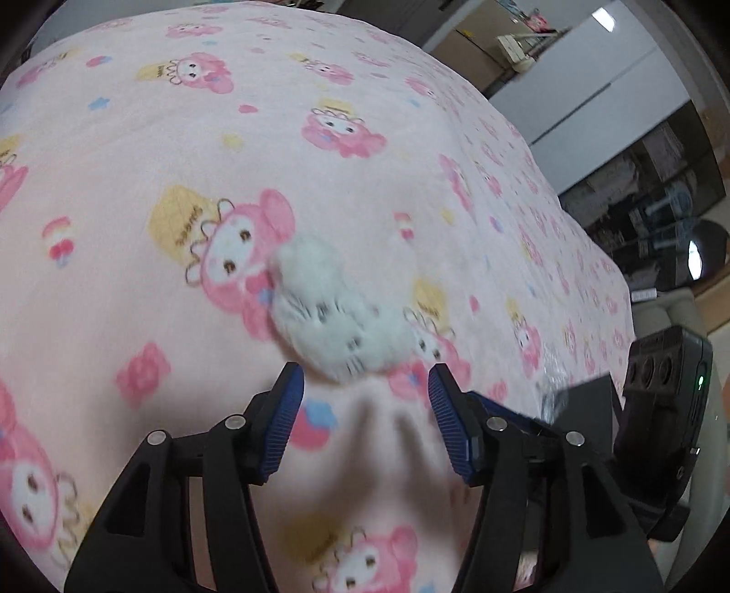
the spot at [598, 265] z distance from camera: 873 mm.
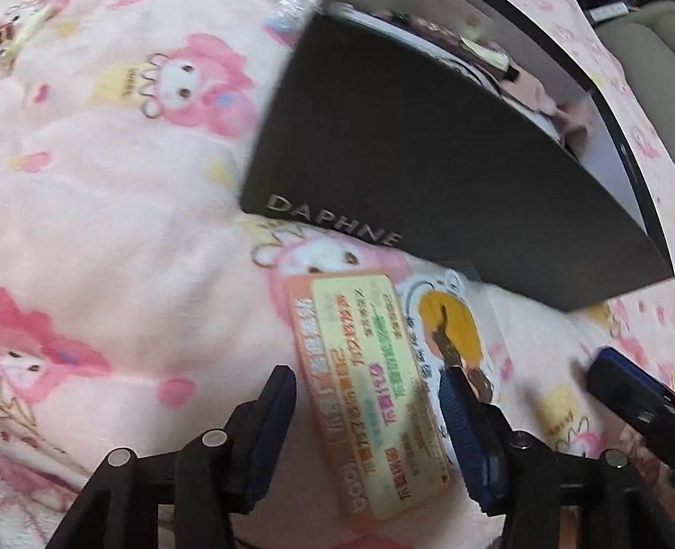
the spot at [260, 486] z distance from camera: 73 mm.
